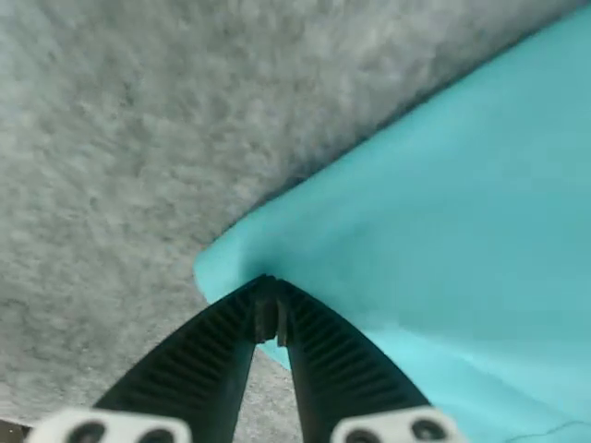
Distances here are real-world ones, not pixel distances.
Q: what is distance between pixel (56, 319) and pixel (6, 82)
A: about 3.6 in
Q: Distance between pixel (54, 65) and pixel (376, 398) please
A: about 4.0 in
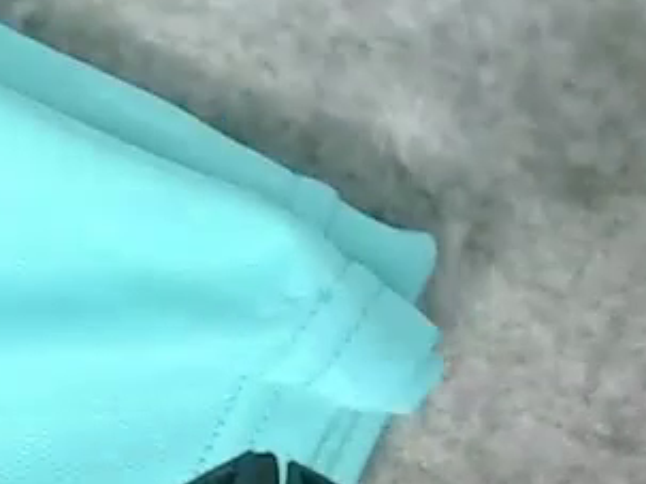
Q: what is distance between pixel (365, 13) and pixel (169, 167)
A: about 1.6 in
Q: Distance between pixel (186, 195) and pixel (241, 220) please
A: about 0.4 in
